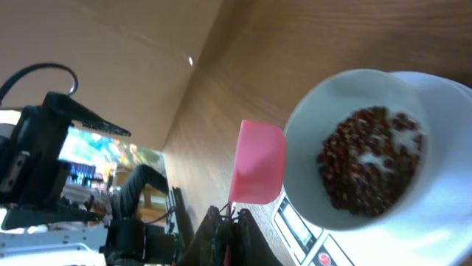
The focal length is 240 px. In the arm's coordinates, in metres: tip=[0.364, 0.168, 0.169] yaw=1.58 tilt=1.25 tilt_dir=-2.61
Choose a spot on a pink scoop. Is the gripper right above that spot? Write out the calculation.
Pink scoop: pixel (261, 146)
Going straight down, the gripper lands at: (410, 244)
Offset right in the picture ≈ 0.011 m (measured in the arm's xy plane; from this camera angle, the point appears left of the landing spot)
Offset up in the picture ≈ 0.031 m
Picture right, in the arm's axes = (cos(yaw), sin(yaw)) = (cos(1.58), sin(1.58)) = (-0.009, 1.000)
Picture up, in the arm's axes = (-sin(yaw), cos(yaw)) = (-1.000, -0.009)
Move = offset right × picture right + offset up × picture up = 0.011 × (-0.009, 1.000) + 0.031 × (-1.000, -0.009) = (-0.031, 0.011) m
Goal = tip + move = (0.364, 0.168) + (-0.031, 0.011) = (0.333, 0.179) m
Distance to move = √((-0.031)² + 0.011²) = 0.033 m
Lined up (within 0.02 m)? 0.033 ≥ 0.02, so no
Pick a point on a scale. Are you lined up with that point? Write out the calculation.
Scale: pixel (318, 247)
Going straight down, the gripper lands at: (410, 244)
Offset right in the picture ≈ -0.091 m
Offset up in the picture ≈ 0.006 m
Picture right, in the arm's axes = (cos(yaw), sin(yaw)) = (cos(1.58), sin(1.58)) = (-0.009, 1.000)
Picture up, in the arm's axes = (-sin(yaw), cos(yaw)) = (-1.000, -0.009)
Move = offset right × picture right + offset up × picture up = -0.091 × (-0.009, 1.000) + 0.006 × (-1.000, -0.009) = (-0.005, -0.091) m
Goal = tip + move = (0.364, 0.168) + (-0.005, -0.091) = (0.359, 0.077) m
Distance to move = √((-0.005)² + (-0.091)²) = 0.091 m
Lined up (within 0.02 m)? 0.091 ≥ 0.02, so no
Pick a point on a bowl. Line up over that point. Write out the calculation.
Bowl: pixel (359, 89)
Going straight down, the gripper lands at: (410, 244)
Offset right in the picture ≈ 0.015 m (measured in the arm's xy plane; from this camera angle, the point appears left of the landing spot)
Offset up in the picture ≈ 0.113 m
Picture right, in the arm's axes = (cos(yaw), sin(yaw)) = (cos(1.58), sin(1.58)) = (-0.009, 1.000)
Picture up, in the arm's axes = (-sin(yaw), cos(yaw)) = (-1.000, -0.009)
Move = offset right × picture right + offset up × picture up = 0.015 × (-0.009, 1.000) + 0.113 × (-1.000, -0.009) = (-0.113, 0.014) m
Goal = tip + move = (0.364, 0.168) + (-0.113, 0.014) = (0.251, 0.182) m
Distance to move = √((-0.113)² + 0.014²) = 0.114 m
Lined up before the move (within 0.02 m)? 0.114 ≥ 0.02, so no
